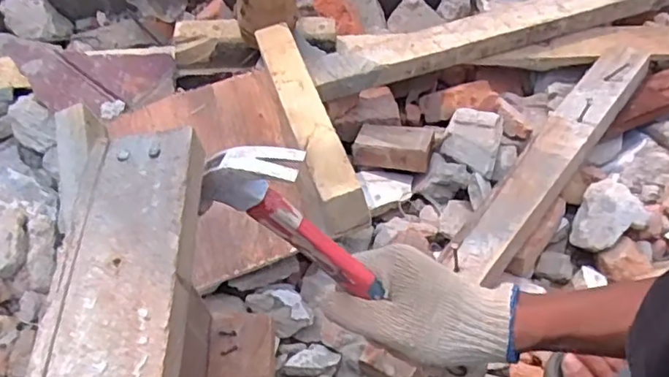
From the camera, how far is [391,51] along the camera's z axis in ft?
2.524

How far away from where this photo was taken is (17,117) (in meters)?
0.744

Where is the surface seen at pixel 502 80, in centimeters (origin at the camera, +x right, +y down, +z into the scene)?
(25.1, -16.2, 87.9)

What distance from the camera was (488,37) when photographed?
31.06 inches

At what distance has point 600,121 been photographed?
0.731 metres

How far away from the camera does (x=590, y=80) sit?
785 millimetres

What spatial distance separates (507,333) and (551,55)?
557 millimetres

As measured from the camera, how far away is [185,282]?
0.946 feet

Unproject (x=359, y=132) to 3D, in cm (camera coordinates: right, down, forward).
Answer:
(3.3, -7.3, 76.2)

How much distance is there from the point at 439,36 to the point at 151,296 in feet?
2.047

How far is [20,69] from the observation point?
755 millimetres

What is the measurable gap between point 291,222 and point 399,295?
0.092 meters

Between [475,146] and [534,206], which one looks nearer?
[534,206]

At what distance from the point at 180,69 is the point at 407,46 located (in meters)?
0.308

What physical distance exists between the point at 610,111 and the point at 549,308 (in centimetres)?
44.8

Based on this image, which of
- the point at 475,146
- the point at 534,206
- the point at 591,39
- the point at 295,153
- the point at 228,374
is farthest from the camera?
the point at 591,39

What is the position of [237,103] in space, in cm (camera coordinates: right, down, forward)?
(-11.7, -10.3, 70.8)

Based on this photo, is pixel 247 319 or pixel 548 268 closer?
pixel 247 319

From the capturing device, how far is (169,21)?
90.1 centimetres

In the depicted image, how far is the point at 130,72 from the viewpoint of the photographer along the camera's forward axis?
2.536 feet

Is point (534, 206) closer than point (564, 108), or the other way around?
point (534, 206)

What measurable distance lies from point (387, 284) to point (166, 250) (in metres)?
0.179

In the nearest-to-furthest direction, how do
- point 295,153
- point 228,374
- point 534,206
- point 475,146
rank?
1. point 295,153
2. point 228,374
3. point 534,206
4. point 475,146
